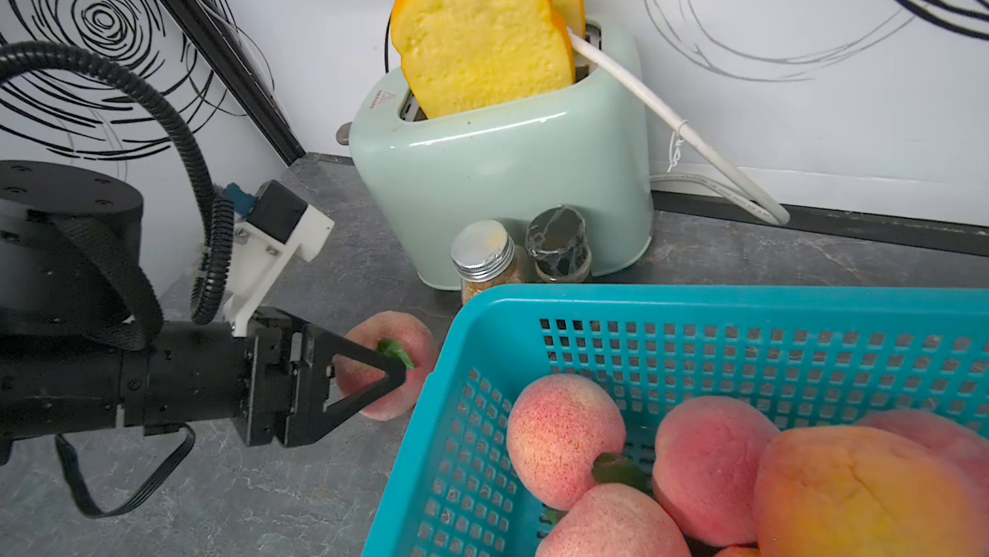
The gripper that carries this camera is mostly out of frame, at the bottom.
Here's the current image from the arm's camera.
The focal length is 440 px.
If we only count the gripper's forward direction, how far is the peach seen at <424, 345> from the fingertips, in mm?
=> I'd say 222 millimetres.
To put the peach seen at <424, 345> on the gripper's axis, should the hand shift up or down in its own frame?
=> It's down.
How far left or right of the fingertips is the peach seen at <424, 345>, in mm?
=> Something like 71 millimetres left.
